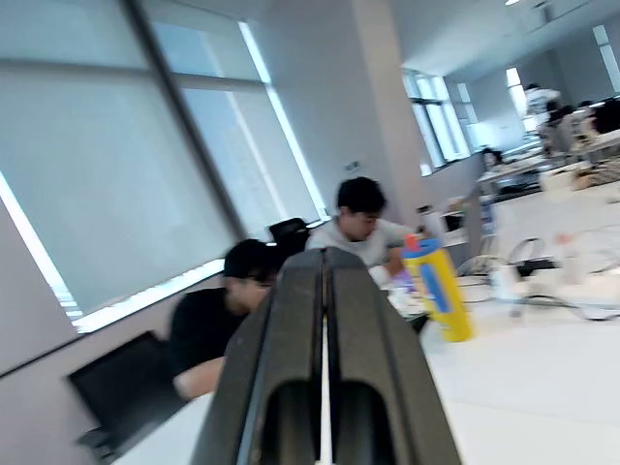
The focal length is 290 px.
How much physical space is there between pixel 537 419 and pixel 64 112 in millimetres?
2350

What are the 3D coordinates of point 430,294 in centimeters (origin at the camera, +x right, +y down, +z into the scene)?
(23.3, 10.0, 59.8)

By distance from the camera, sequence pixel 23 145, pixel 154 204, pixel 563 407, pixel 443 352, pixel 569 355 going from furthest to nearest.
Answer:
pixel 154 204
pixel 23 145
pixel 443 352
pixel 569 355
pixel 563 407

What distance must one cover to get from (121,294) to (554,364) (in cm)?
190.4

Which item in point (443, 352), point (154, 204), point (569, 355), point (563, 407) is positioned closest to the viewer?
point (563, 407)

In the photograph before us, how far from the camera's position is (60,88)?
1666 millimetres

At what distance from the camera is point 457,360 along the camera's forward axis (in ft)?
1.820

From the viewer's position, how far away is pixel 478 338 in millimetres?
597

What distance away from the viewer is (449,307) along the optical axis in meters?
0.591

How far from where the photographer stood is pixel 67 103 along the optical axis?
1676mm

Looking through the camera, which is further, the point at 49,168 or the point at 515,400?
the point at 49,168

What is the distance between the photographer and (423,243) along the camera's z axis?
62.3 centimetres

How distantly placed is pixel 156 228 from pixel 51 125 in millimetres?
748

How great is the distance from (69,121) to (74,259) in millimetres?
799

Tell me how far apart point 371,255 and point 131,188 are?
1.538 m

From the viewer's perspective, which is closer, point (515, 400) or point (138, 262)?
point (515, 400)

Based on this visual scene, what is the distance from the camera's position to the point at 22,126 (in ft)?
4.925

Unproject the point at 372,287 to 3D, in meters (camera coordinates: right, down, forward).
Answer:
(0.014, 0.011, 0.074)

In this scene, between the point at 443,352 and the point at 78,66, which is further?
the point at 78,66

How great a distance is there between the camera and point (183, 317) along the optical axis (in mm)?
953

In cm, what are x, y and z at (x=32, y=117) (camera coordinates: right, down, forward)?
(-150.5, -67.8, 154.2)

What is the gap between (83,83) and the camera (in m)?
1.759

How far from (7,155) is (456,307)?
6.810 ft
